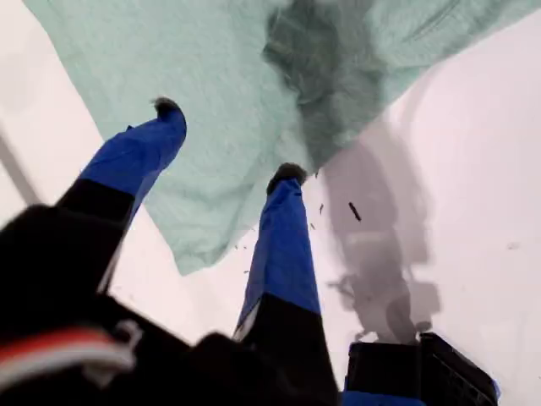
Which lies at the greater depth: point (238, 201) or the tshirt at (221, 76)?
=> Looks like point (238, 201).
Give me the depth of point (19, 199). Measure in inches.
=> 17.2 inches, roughly.
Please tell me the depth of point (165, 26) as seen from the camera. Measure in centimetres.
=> I'd estimate 29.2 centimetres.
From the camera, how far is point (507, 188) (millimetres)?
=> Around 263 millimetres.
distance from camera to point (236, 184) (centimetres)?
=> Around 33.2 centimetres.
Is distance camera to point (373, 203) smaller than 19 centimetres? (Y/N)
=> N
